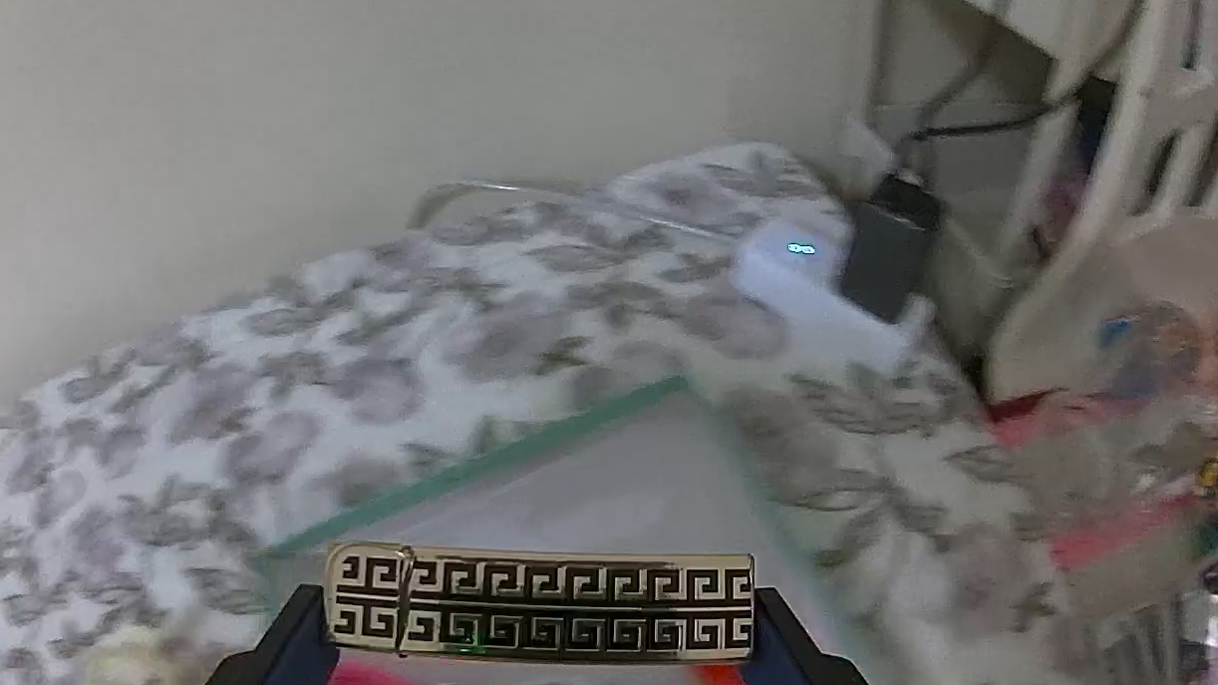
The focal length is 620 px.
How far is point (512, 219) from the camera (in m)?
0.421
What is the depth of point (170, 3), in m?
0.281
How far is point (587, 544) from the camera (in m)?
0.284
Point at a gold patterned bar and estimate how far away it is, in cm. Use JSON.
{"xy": [538, 607], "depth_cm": 10.5}
